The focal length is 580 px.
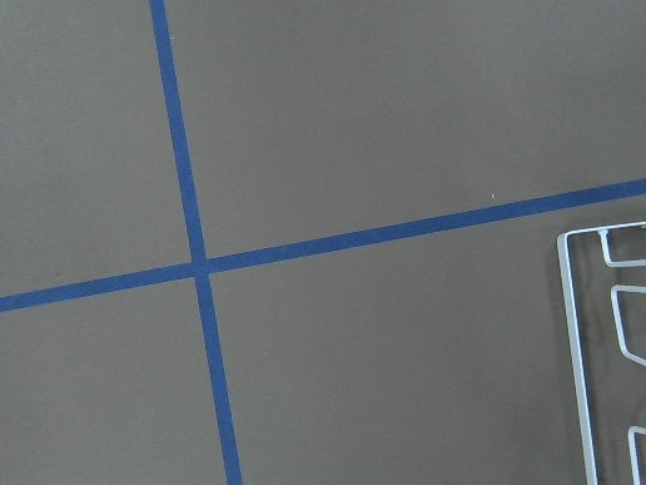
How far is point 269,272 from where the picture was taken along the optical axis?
0.394 metres

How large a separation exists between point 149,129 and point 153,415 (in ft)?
0.641

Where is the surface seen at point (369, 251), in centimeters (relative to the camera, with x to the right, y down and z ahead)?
(3.2, 0.6, 39.0)

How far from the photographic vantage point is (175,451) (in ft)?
1.281

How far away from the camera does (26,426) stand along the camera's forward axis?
40.0cm

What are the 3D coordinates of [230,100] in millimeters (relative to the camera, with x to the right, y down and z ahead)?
(-63, -98, 405)

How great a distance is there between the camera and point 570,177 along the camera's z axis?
1.253ft

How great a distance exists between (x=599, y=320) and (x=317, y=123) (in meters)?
0.228

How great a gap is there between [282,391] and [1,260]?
21.6cm

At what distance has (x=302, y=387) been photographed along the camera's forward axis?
1.269ft

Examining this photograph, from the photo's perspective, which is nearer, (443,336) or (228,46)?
(443,336)

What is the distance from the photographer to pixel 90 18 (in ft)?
1.370

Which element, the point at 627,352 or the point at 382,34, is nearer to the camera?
the point at 627,352

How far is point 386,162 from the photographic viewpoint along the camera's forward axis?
393 mm

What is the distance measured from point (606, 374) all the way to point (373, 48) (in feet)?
0.873

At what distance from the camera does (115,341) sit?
399 millimetres

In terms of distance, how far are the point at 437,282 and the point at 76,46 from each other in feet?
0.985

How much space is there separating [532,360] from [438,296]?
7.3cm

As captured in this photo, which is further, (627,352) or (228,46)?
(228,46)

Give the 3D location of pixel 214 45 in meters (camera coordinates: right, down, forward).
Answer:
(-0.075, -0.137, 0.409)

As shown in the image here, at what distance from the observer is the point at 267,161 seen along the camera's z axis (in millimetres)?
400
